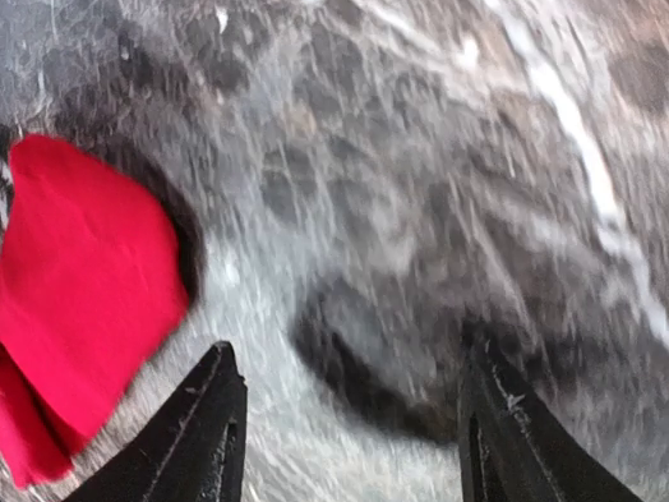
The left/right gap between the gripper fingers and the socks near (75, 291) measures 8.4 cm left.
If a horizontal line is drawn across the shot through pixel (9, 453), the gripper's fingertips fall above it.
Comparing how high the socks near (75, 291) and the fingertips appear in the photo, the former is higher.
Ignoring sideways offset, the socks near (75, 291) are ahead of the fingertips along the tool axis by 2.9 cm.
